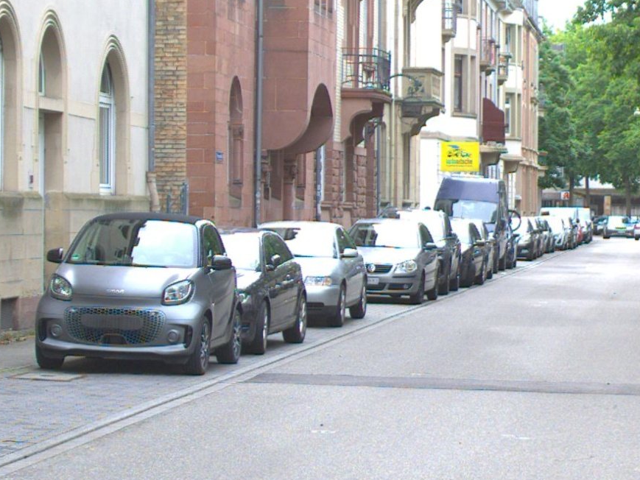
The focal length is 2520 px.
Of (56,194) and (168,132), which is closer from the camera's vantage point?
(56,194)

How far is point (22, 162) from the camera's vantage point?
3011 centimetres

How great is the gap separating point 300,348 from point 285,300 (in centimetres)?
128

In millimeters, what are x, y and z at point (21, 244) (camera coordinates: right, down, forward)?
(-3409, 43, 28982)

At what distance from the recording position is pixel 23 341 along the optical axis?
2891cm

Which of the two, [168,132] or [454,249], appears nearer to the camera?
[168,132]

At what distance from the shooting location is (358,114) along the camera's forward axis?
5081cm

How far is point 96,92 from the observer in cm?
3284

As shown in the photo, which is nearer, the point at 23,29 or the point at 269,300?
the point at 269,300

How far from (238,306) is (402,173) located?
41.7 metres

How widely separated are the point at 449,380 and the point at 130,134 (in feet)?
40.5

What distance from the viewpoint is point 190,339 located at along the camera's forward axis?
24304 millimetres

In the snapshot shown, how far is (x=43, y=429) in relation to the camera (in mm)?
18548

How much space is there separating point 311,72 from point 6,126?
1898 cm

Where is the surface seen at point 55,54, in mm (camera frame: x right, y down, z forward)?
(-3202, -2224, 30678)

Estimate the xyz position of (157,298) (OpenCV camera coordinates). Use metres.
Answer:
(-1.57, 0.56, 24.33)

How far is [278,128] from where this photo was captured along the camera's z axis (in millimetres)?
47150

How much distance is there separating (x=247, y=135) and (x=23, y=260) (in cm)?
1533

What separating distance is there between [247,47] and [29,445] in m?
27.0

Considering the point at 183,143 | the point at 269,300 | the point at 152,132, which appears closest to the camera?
the point at 269,300

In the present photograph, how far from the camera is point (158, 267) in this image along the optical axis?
24.7 metres

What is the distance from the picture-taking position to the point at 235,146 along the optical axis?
43259 mm

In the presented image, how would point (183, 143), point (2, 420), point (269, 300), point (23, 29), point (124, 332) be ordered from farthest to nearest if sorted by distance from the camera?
1. point (183, 143)
2. point (23, 29)
3. point (269, 300)
4. point (124, 332)
5. point (2, 420)
